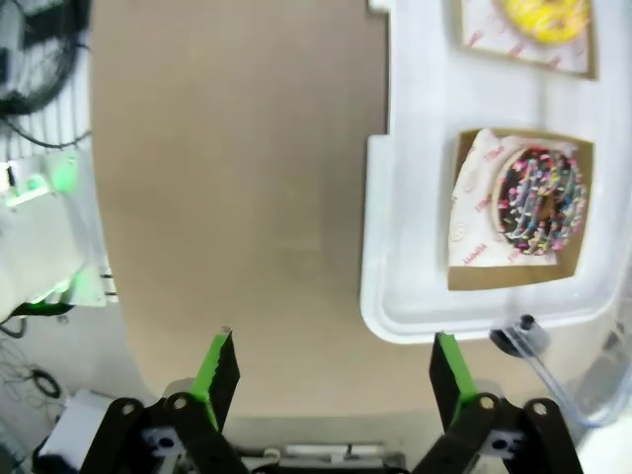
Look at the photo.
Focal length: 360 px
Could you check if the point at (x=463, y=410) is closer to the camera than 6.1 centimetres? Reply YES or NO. NO
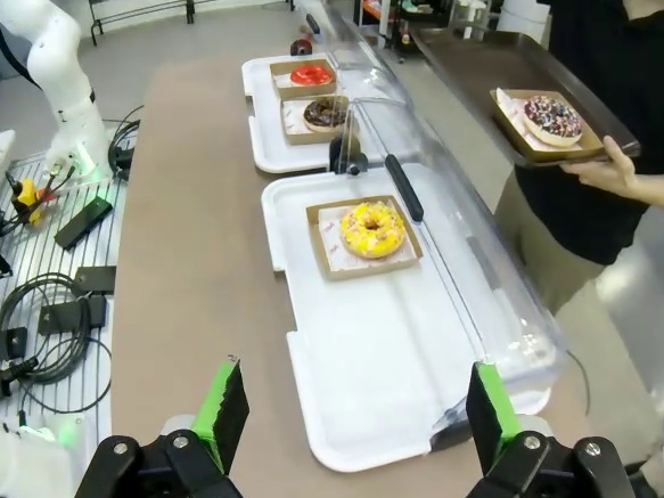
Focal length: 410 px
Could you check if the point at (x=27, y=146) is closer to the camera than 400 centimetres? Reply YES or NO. YES
